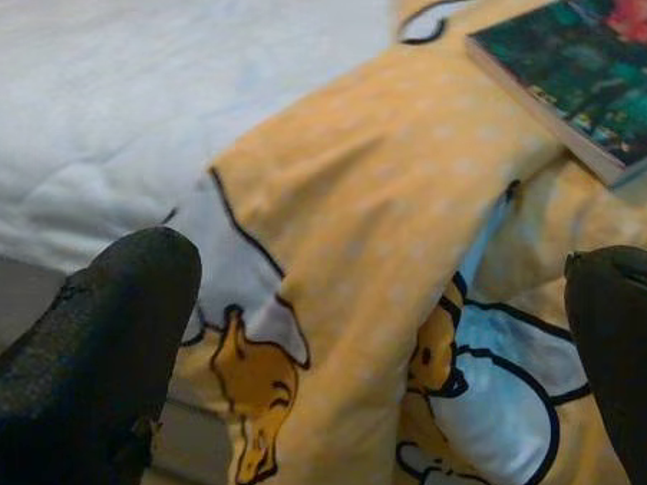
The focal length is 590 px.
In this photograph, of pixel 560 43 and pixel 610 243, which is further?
pixel 560 43

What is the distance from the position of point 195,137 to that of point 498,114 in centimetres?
26.0

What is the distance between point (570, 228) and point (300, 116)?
0.206 metres

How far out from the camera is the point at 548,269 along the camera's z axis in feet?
1.059

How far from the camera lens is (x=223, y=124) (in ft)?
1.618

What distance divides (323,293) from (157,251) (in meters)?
0.285

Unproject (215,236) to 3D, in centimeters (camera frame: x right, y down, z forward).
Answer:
(-7.9, -0.5, 43.1)

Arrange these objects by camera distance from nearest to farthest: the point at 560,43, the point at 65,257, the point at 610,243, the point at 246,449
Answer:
the point at 610,243
the point at 560,43
the point at 246,449
the point at 65,257

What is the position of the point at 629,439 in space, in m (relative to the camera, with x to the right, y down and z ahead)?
(0.043, 0.028, 0.082)

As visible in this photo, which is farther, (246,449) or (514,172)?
(246,449)

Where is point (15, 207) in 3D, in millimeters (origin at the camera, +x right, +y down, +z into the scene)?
(-299, -34, 569)

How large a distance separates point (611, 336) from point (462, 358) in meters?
0.255

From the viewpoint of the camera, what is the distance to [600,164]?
0.312 meters

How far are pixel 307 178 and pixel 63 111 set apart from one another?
0.345 m

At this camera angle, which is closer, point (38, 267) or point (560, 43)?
point (560, 43)

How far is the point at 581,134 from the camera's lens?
0.318 meters

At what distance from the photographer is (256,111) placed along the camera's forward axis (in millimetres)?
490

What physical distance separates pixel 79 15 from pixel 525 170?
30.10 inches

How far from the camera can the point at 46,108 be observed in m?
0.620

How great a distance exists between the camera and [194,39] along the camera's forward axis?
2.160ft

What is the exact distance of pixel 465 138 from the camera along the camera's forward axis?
13.40 inches

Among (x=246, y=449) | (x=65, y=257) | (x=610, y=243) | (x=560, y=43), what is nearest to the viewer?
(x=610, y=243)

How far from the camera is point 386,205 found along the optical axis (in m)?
0.344
